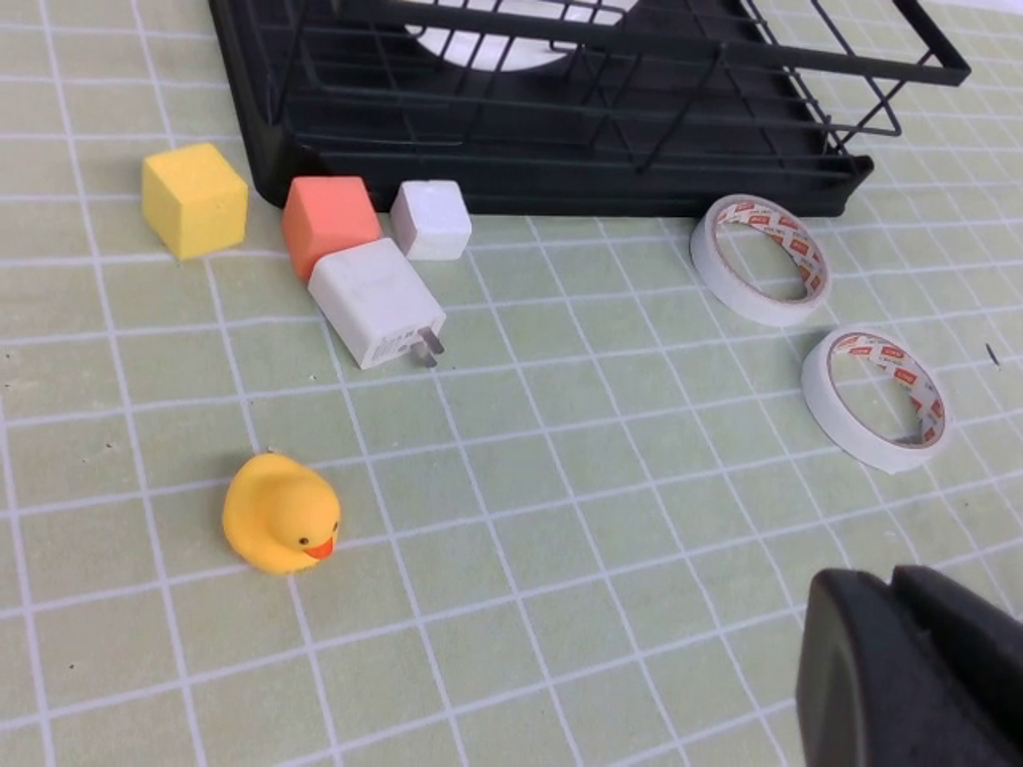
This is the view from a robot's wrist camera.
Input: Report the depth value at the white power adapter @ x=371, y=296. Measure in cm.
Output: 45.9 cm
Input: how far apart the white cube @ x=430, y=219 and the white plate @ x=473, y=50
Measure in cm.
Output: 14.7 cm
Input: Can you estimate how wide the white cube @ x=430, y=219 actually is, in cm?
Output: 4.2 cm
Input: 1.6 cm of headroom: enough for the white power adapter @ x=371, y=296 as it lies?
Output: no
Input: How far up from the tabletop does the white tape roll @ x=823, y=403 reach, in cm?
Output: 1.8 cm
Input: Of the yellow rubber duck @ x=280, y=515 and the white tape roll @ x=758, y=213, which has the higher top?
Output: the yellow rubber duck
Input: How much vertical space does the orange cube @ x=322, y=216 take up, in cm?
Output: 3.5 cm
